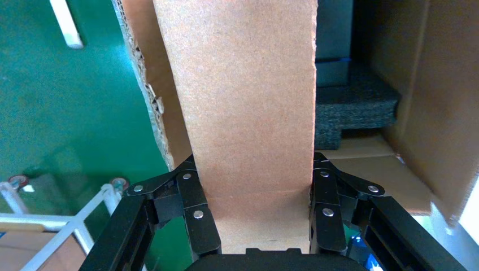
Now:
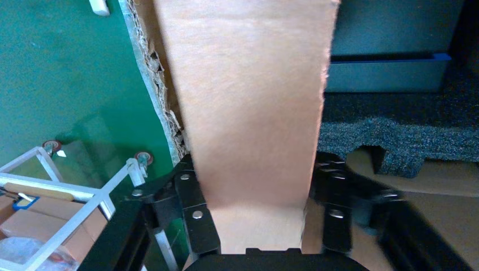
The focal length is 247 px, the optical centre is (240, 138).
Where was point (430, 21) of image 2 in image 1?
[332, 36]
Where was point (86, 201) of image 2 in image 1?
[59, 230]
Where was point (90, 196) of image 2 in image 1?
[63, 224]
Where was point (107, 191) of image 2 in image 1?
[81, 218]
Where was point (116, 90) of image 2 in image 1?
[88, 118]
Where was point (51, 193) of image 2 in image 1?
[19, 226]
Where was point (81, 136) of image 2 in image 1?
[50, 169]
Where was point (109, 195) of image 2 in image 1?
[84, 221]
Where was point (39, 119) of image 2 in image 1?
[3, 155]
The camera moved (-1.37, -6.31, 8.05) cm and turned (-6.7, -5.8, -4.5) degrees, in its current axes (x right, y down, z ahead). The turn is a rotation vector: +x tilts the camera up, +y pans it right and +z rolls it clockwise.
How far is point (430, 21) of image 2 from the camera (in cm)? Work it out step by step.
Same point in image 1: (332, 36)
Lens distortion: small
With the camera's turn undone = (332, 36) rotated by (6.7, 5.8, 4.5) degrees = (378, 4)
Parallax in x = 378 − 430 = -52 px
Pixels from centre = 378 − 240 = 138 px
Depth = (focal length × move right − pixels from centre × move ahead) / parallax = (247 × (-1.37) − 138 × 8.05) / (-52) = (-338.39 − 1110.9) / (-52) = -1449.29 / (-52) = 27.9 cm
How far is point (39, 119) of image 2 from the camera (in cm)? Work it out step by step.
Same point in image 1: (3, 155)
Lens distortion: small
With the camera's turn undone = (3, 155) rotated by (6.7, 5.8, 4.5) degrees = (47, 110)
Parallax in y = 110 − 119 = -9 px, too small to triangulate
Estimated depth ≈ 143.5 cm
